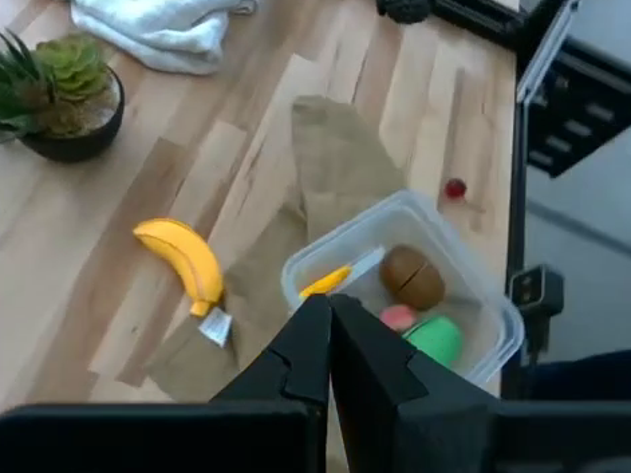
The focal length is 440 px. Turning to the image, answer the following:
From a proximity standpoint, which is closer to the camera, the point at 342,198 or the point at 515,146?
the point at 342,198

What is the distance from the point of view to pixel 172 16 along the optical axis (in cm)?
47.2

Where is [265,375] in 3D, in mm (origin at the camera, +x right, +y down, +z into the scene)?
(-7, 21, 64)

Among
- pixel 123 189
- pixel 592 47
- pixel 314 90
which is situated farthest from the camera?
pixel 592 47

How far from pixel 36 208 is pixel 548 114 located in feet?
2.587

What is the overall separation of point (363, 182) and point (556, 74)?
45.4 centimetres

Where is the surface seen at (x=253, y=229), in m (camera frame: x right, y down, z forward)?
(-0.061, -0.007, 0.427)

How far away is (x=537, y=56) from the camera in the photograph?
2.119 feet

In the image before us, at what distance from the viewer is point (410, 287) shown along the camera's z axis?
40.2 centimetres

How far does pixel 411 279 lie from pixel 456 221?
0.474 feet

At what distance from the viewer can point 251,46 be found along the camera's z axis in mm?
535

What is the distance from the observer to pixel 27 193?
37.4 cm

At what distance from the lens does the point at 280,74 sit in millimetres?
530

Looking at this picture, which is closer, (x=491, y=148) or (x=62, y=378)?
(x=62, y=378)

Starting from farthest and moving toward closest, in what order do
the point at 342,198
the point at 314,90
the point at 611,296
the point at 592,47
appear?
the point at 611,296
the point at 592,47
the point at 314,90
the point at 342,198

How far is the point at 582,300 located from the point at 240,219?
175.3 cm

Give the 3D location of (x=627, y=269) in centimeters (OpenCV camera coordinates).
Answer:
(133.6, 14.4, 190.4)

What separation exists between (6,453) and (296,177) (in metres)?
0.444

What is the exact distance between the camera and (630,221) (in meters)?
2.050

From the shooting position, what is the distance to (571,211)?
1.959 meters

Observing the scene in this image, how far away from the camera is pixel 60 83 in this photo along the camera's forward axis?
347 mm

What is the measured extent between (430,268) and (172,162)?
0.273m
